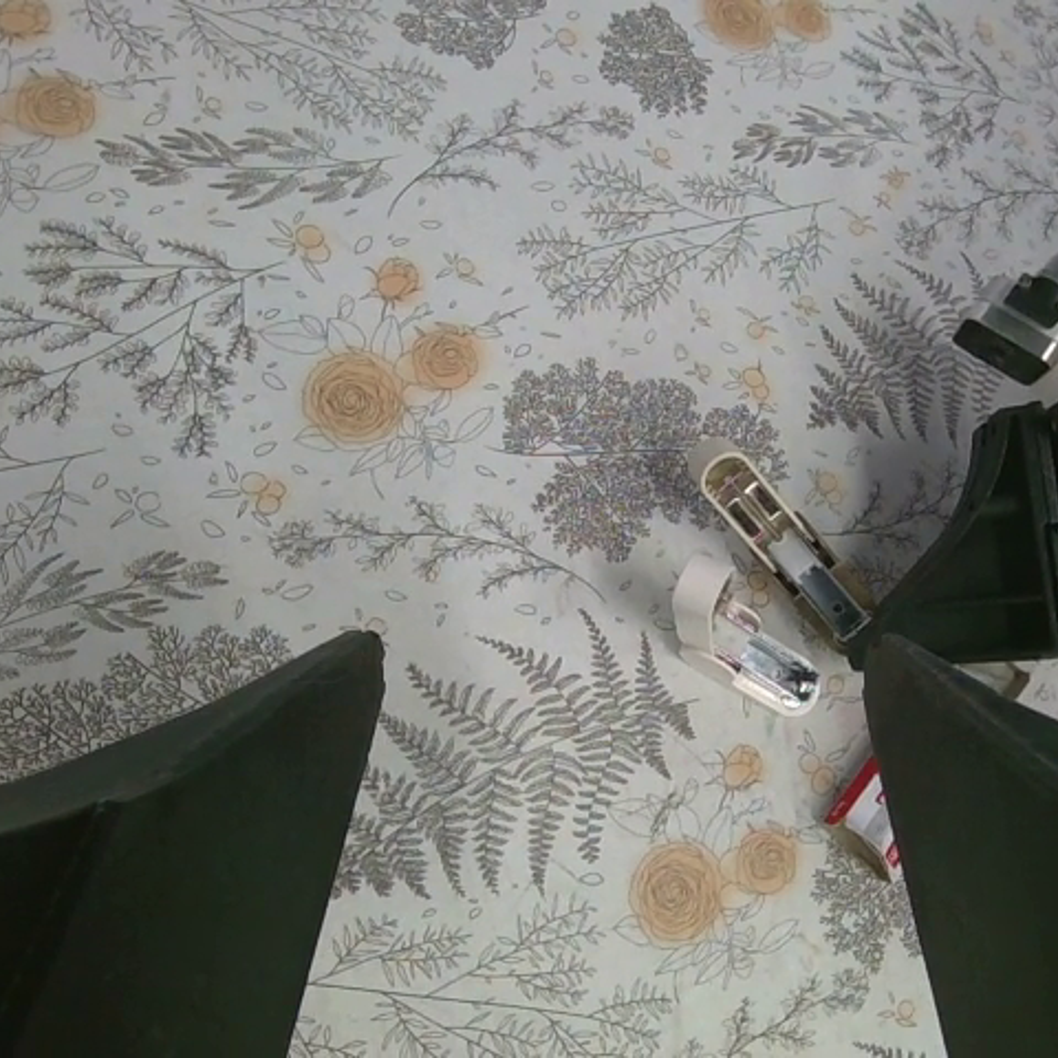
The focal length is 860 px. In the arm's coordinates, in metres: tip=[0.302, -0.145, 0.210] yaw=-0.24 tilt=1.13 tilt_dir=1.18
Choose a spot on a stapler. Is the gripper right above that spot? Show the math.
Stapler: pixel (765, 668)
Spot straight below the gripper: (472, 699)
Error right in the image ≈ 0.118 m
Error up in the image ≈ 0.013 m
Image right, in the arm's axes = (cos(yaw), sin(yaw)) = (cos(-0.24), sin(-0.24)) = (0.971, -0.238)
Image up, in the arm's axes = (-sin(yaw), cos(yaw)) = (0.238, 0.971)
Move = error right · image right + error up · image up = 0.118 · (0.971, -0.238) + 0.013 · (0.238, 0.971) = (0.118, -0.015) m
Goal = tip + move = (0.302, -0.145) + (0.118, -0.015) = (0.420, -0.160) m
Distance to move = √(0.118² + (-0.015)²) = 0.119 m
Lined up (within 0.02 m)? 0.119 ≥ 0.02, so no
